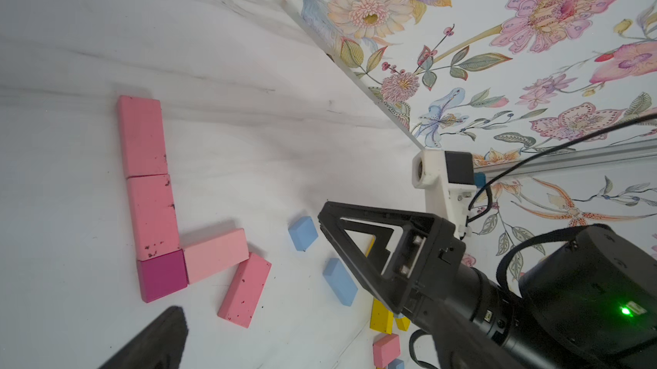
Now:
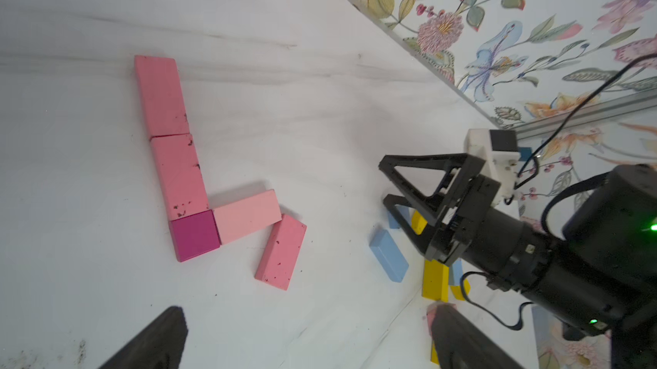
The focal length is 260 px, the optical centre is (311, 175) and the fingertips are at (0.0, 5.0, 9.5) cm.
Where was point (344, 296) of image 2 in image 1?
[300, 330]
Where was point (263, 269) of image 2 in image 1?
[228, 307]
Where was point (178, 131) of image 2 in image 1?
[157, 172]
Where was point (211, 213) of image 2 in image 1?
[181, 253]
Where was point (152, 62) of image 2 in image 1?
[137, 103]
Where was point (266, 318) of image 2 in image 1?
[225, 356]
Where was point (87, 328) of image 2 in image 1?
out of view
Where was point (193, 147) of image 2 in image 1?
[170, 187]
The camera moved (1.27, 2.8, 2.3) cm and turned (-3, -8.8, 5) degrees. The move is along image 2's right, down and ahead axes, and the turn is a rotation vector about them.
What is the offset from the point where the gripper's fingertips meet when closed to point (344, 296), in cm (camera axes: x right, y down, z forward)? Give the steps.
In image 1: (300, 330)
Lens distortion: small, but non-square pixels can throw off triangulation
Depth by eye ≈ 29.2 cm
Right of the camera ≈ 3.8 cm
Down from the camera ≈ 12.8 cm
Offset = (right, down, depth) − fingertips = (3.8, 12.8, 29.2) − (0.0, 5.0, 9.5) = (3.8, 7.8, 19.7) cm
Is that point where the fingertips would close? no
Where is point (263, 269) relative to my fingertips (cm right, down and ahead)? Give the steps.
In image 1: (228, 307)
Lens distortion: small, but non-square pixels can throw off triangulation
Depth by eye ≈ 23.0 cm
Right of the camera ≈ -4.2 cm
Down from the camera ≈ 7.8 cm
Offset = (right, down, depth) − fingertips = (-4.2, 7.8, 23.0) − (0.0, 5.0, 9.5) = (-4.2, 2.8, 13.5) cm
Is that point where the fingertips would close? no
